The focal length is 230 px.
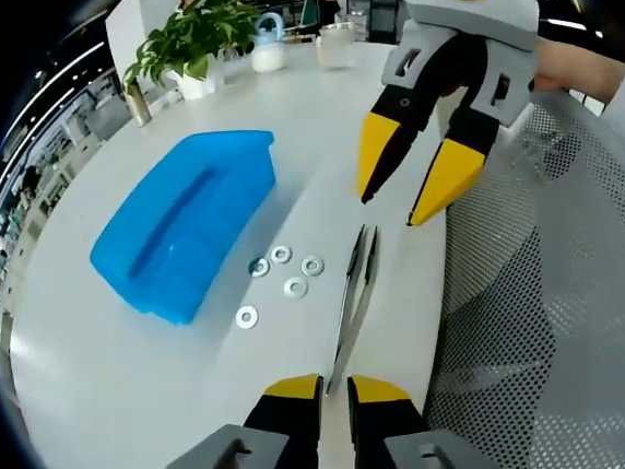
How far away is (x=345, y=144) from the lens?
0.26 m

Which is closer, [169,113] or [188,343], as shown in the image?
[188,343]

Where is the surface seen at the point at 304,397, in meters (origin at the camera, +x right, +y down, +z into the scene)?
(-0.005, 0.063, 0.074)

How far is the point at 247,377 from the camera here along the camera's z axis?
0.403 feet

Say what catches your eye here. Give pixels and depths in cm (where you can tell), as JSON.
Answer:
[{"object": "white tabletop", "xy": [117, 374]}, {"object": "empty blue rectangular plastic container", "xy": [162, 293], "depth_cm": 11.4}, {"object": "slim silver metal tweezers", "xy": [353, 290], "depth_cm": 15.1}]

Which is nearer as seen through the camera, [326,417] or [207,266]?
[326,417]

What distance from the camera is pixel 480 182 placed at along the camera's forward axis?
18.8 centimetres

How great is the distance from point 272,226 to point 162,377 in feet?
0.51

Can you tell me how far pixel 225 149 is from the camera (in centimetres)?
21.7

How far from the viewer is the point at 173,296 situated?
0.12 metres

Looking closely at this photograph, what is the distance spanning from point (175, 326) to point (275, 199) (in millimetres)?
141

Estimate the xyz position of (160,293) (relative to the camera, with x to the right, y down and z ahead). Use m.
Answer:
(-0.092, 0.031, 0.113)

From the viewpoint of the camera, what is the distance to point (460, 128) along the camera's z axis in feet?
0.28

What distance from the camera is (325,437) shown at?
96 mm

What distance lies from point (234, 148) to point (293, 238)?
0.377 feet

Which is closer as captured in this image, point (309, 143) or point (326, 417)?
point (326, 417)

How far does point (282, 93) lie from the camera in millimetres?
406

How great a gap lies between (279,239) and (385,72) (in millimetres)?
143
